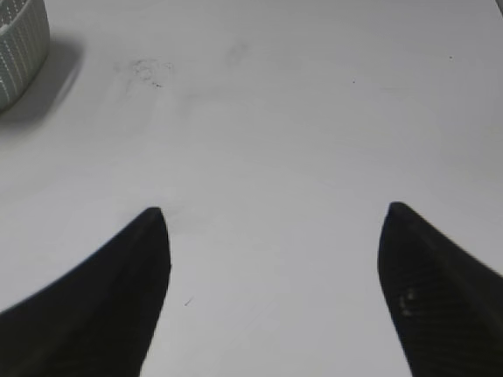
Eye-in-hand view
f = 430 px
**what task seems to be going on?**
can't tell, the gripper is just open over a mostly bare surface

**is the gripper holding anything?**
no, it's empty

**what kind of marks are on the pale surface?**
dark smudges and scuffs

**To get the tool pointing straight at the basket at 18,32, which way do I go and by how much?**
221 mm to the left, 11 mm up.

